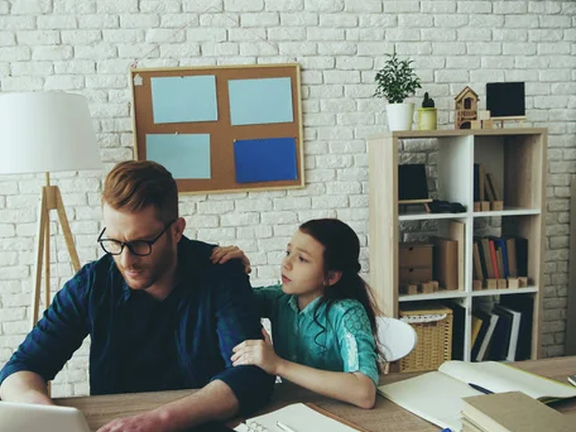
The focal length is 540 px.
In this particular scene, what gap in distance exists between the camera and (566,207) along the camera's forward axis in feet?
11.5

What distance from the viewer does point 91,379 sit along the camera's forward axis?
1.59 m

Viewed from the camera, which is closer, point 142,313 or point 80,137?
point 142,313

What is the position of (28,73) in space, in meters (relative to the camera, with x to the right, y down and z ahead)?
(-1.42, -0.77, 2.89)

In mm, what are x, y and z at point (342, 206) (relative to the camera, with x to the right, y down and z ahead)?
(329, -56, 3240)

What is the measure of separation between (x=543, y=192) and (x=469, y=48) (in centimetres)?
99

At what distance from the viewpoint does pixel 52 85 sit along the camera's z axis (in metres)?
2.92

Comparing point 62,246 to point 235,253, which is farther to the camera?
point 62,246

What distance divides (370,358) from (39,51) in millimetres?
2501

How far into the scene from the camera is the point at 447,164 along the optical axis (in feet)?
10.4

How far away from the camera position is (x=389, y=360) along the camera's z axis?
6.18 feet

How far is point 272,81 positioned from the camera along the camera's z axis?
3.11 m

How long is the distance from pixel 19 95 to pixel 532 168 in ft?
8.78

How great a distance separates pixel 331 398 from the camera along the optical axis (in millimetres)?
1382

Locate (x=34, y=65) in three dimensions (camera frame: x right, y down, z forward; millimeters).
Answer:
(-1383, -823, 2894)

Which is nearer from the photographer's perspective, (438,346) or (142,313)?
(142,313)

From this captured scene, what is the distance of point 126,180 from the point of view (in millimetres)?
1446

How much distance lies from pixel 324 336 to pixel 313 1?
2193 mm

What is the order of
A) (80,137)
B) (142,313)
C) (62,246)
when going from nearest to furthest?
(142,313), (80,137), (62,246)

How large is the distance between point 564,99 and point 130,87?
2.63 m

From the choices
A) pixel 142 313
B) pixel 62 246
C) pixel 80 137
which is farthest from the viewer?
pixel 62 246

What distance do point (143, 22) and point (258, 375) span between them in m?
2.31

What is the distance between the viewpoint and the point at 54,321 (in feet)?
5.04
